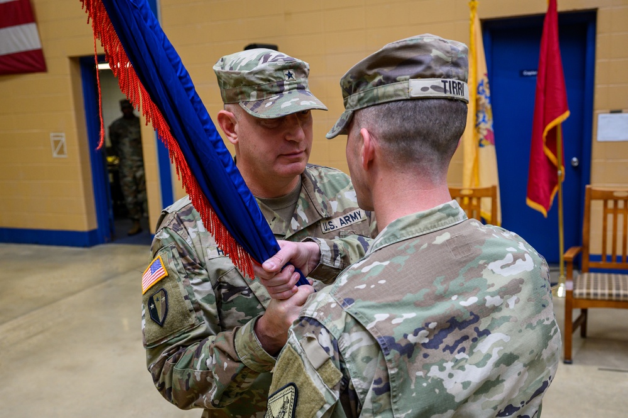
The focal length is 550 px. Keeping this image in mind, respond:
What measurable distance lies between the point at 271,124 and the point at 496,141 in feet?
12.5

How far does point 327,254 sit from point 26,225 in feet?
21.3

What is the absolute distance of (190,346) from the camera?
4.31ft

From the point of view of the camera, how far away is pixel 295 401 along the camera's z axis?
846 millimetres

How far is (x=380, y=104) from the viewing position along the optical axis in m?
0.95

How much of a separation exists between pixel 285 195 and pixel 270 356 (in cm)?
53

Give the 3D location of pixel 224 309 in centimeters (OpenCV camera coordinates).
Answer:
(-23, 26, 141)

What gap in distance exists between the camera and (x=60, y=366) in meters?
3.54

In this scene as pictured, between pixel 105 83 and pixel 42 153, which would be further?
pixel 105 83

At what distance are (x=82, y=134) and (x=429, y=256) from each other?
20.4ft

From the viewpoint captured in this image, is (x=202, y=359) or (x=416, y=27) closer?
(x=202, y=359)

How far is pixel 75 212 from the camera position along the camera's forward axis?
640 cm

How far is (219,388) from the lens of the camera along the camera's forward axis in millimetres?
1222

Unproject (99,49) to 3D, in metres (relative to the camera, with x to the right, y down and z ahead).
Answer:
(-2.25, -1.66, 5.73)

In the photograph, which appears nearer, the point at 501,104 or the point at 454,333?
the point at 454,333

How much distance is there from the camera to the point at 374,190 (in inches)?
39.4

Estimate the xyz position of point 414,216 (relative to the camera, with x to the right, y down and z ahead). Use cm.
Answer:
(17, 1, 94)

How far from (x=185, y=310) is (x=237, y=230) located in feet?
1.04

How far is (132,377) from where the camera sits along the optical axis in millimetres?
3346

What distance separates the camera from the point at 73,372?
3449 mm

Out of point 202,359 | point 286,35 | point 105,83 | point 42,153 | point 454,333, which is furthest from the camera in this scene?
point 105,83

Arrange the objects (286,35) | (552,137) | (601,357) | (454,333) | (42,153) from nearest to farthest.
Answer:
(454,333), (601,357), (552,137), (286,35), (42,153)

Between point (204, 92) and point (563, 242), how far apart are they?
364 centimetres
